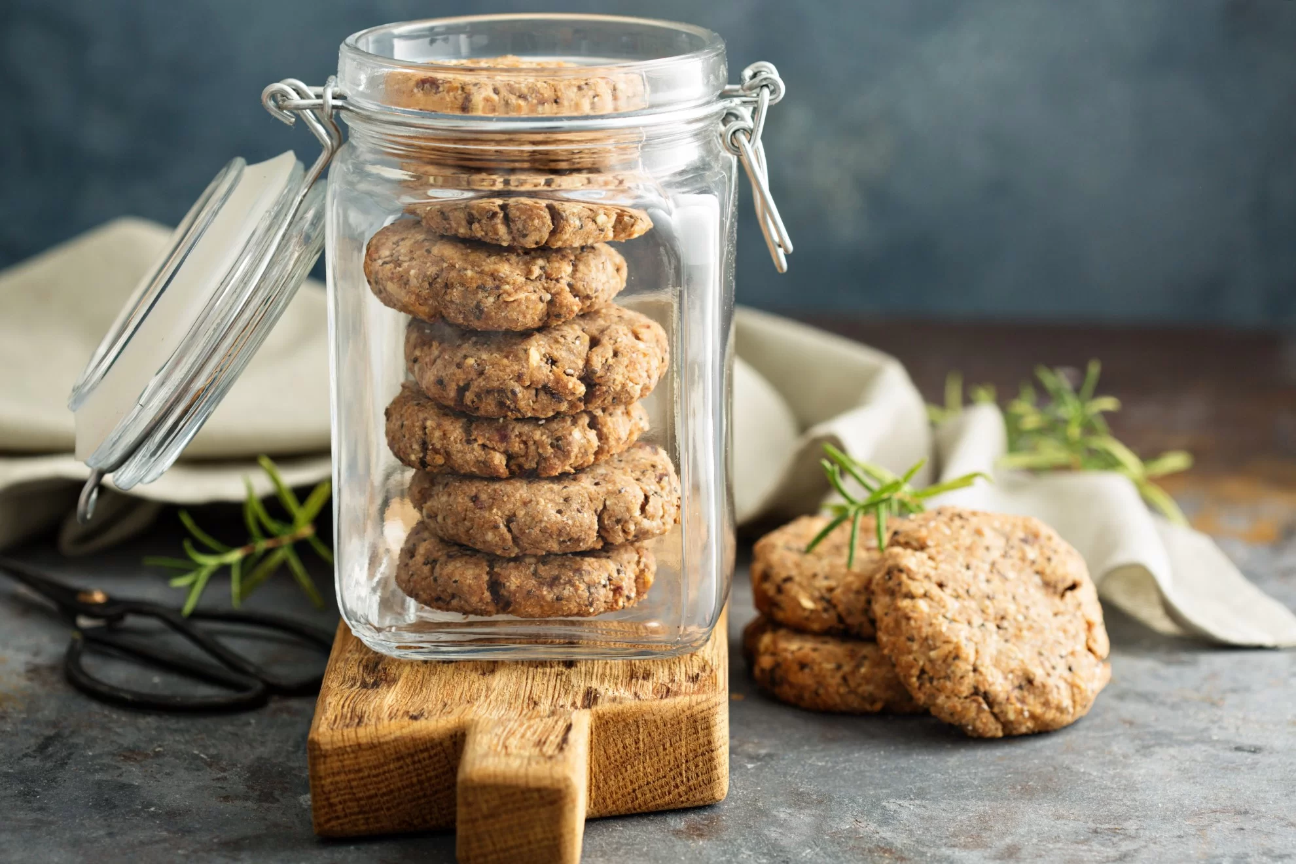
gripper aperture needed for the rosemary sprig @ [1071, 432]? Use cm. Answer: approx. 4.2 cm
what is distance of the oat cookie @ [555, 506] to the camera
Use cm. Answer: approx. 52.9 cm
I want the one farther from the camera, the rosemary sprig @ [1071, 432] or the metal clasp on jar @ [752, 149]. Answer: the rosemary sprig
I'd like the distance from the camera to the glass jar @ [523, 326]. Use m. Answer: approx. 0.515 m
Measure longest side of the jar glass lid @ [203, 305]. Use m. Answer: approx. 0.132 m
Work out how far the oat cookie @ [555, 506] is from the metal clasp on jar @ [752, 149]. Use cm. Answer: approx. 10.9 cm
